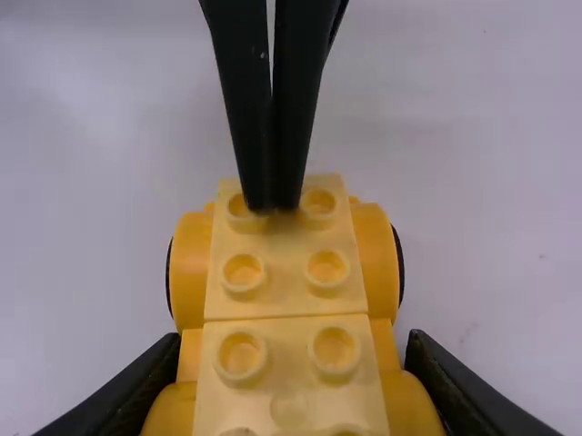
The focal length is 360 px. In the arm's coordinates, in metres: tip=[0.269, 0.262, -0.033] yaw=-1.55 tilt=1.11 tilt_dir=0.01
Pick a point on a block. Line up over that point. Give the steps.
Block: at (282, 376)
Going straight down, the gripper lands at: (294, 352)
Error right in the image ≈ -0.002 m
Error up in the image ≈ -0.015 m
Image right, in the arm's axes = (cos(yaw), sin(yaw)) = (cos(-1.55), sin(-1.55)) = (0.021, -1.000)
Image up, in the arm's axes = (-sin(yaw), cos(yaw)) = (1.000, 0.021)
Move = error right · image right + error up · image up = -0.002 · (0.021, -1.000) + (-0.015) · (1.000, 0.021) = (-0.015, 0.002) m
Target = tip + move = (0.269, 0.262) + (-0.015, 0.002) = (0.254, 0.264) m
Distance to move = √((-0.015)² + 0.002²) = 0.015 m
Lined up before moving (within 0.02 m)? 0.015 < 0.02, so yes
